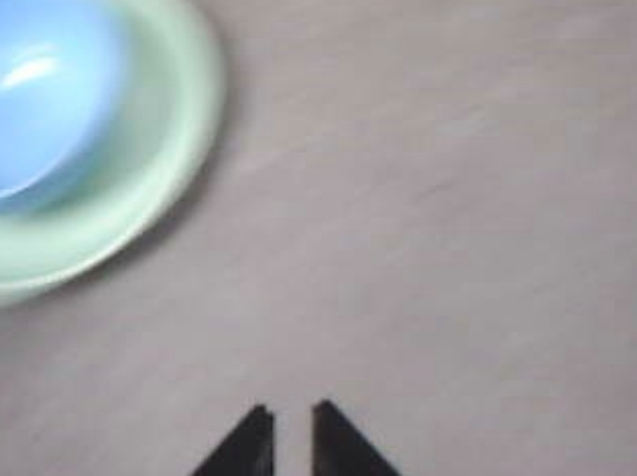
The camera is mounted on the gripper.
<question>Which is farther out, the point at column 591, row 399 or the plate located at column 163, row 145?</question>
<answer>The plate located at column 163, row 145.</answer>
<question>Tell me the distance between the camera and the point at column 414, row 137.</question>
<answer>Approx. 47.9 centimetres.</answer>
<question>Could you estimate how far the point at column 489, row 464 is from the camera?</question>
<answer>Approx. 40.5 centimetres.</answer>
<question>Using depth, how far is the plate located at column 163, row 145 from the point at column 591, row 399?</question>
<answer>Approx. 24.6 centimetres.</answer>
